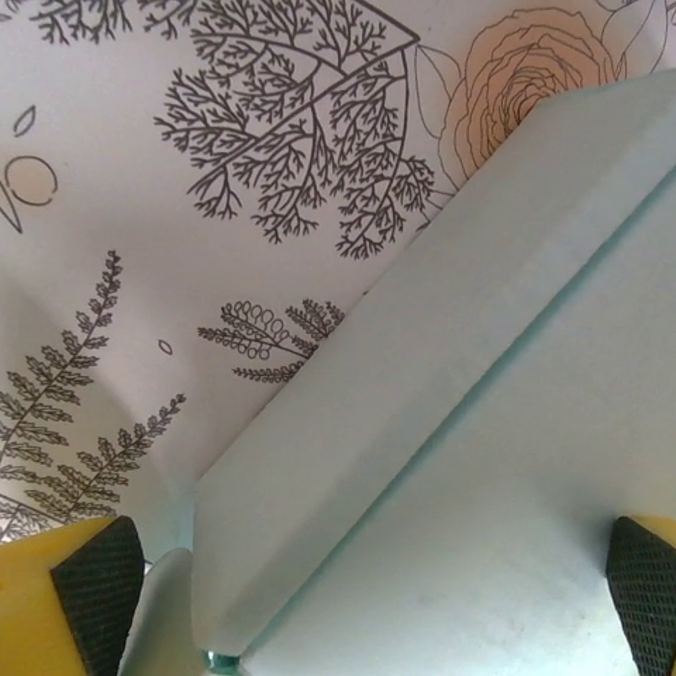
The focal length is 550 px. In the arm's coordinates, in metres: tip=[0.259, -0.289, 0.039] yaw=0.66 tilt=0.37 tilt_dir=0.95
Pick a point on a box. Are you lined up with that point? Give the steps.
Box: pixel (568, 423)
Spot straight below the gripper: (371, 539)
Error right in the image ≈ 0.025 m
Error up in the image ≈ 0.025 m
Image right, in the arm's axes = (cos(yaw), sin(yaw)) = (cos(0.66), sin(0.66)) = (0.790, 0.613)
Image up, in the arm's axes = (-sin(yaw), cos(yaw)) = (-0.613, 0.790)
Move = error right × image right + error up × image up = 0.025 × (0.790, 0.613) + 0.025 × (-0.613, 0.790) = (0.004, 0.035) m
Target = tip + move = (0.259, -0.289) + (0.004, 0.035) = (0.263, -0.254) m
Distance to move = √(0.004² + 0.035²) = 0.035 m
Lined up (within 0.02 m)? 0.035 ≥ 0.02, so no
